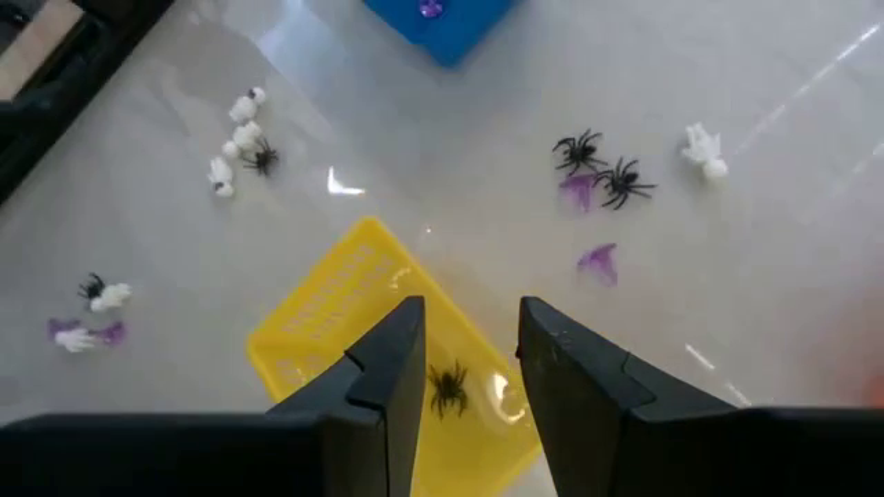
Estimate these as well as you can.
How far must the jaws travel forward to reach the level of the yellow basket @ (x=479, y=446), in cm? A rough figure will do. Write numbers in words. Eleven centimetres.
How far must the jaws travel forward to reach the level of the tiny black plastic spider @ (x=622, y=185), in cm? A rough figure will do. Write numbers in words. Seventeen centimetres.
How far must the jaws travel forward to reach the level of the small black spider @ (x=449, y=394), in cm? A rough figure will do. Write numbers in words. Thirteen centimetres.
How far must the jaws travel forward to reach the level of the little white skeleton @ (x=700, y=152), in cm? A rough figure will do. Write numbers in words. Sixteen centimetres.
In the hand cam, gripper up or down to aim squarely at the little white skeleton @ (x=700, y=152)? Up.
